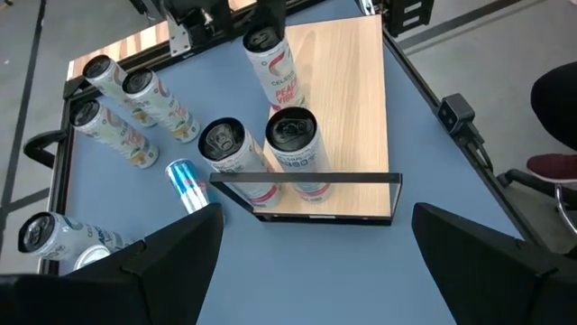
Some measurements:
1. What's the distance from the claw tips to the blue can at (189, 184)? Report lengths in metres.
Right now, the blue can at (189, 184) is 0.403 meters from the gripper tips.
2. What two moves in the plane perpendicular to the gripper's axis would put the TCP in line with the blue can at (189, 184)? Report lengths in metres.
To center the blue can at (189, 184) on the tool axis, the gripper moves 0.176 meters to the left and 0.135 meters down.
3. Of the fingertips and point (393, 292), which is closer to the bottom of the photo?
Point (393, 292) is nearer the bottom of the photo than the fingertips.
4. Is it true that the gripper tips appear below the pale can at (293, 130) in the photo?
Yes.
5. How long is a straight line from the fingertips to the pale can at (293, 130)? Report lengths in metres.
Distance from the fingertips to the pale can at (293, 130): 0.201 meters.
